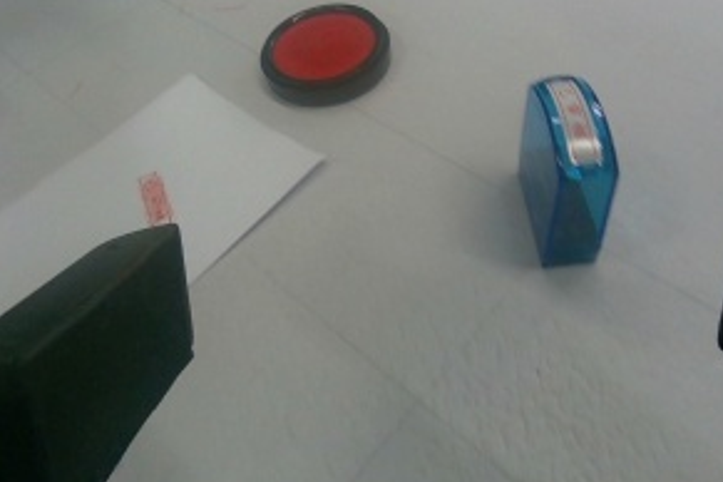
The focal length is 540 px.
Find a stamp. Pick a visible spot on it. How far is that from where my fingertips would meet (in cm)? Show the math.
Where the fingertips would meet: pixel (446, 251), depth: about 11.2 cm
Stamp: pixel (567, 172), depth: about 16.9 cm
Ahead = object depth - fingertip depth = 16.9 - 11.2 = 5.7 cm
Right of the fingertips: about 4.3 cm
Down from the fingertips: about -2.1 cm
Distance = sqrt(ahead^2 + right^2 + down^2) = sqrt(5.7^2 + 4.3^2 + (-2.1)^2) = 7.4 cm
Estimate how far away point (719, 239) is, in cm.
20.8
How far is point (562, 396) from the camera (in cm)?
18.1
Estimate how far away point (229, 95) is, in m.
0.29
